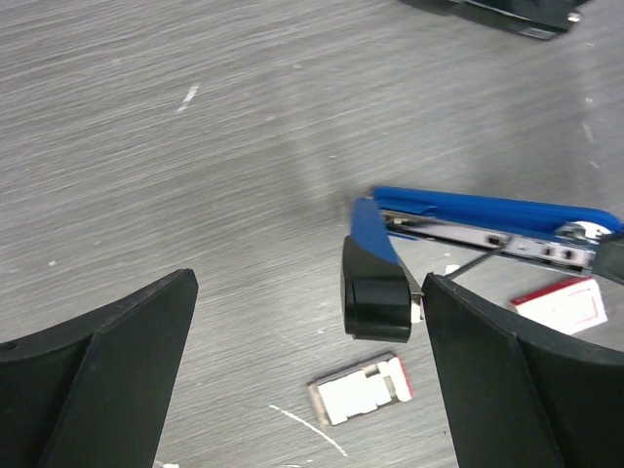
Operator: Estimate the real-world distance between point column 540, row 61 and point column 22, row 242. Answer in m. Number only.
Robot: 0.416
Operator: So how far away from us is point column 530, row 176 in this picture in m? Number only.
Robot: 0.302
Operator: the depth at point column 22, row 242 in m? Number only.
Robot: 0.281
